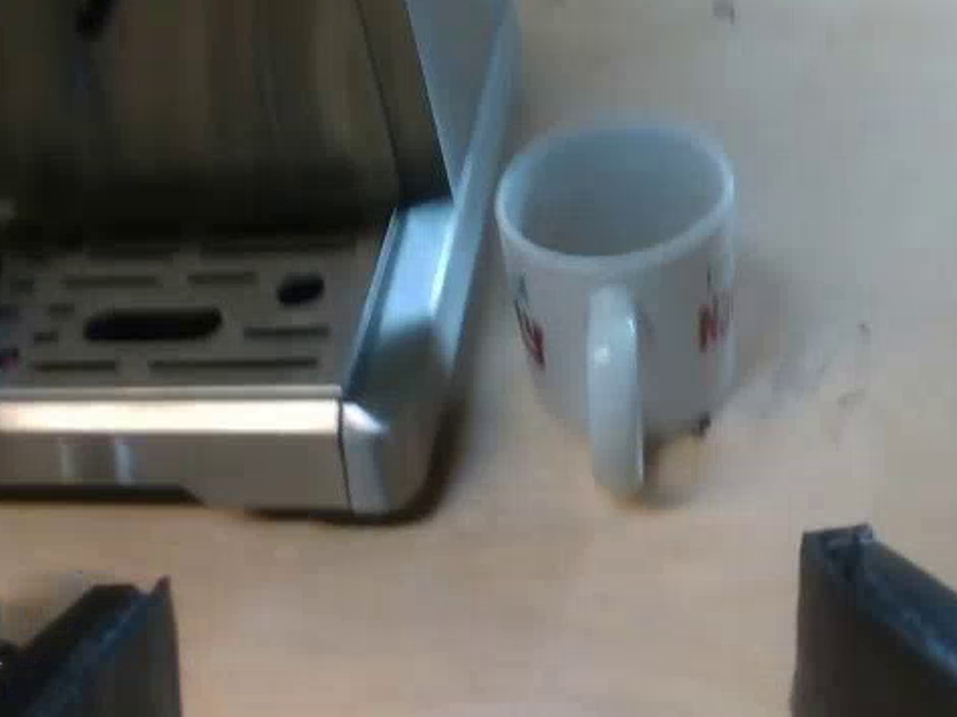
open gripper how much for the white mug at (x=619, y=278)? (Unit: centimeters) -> It's about 7.5 cm across.
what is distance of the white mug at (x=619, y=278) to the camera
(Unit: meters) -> The white mug at (x=619, y=278) sits about 0.400 m away.
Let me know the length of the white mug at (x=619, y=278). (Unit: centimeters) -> It's about 12.7 cm long.
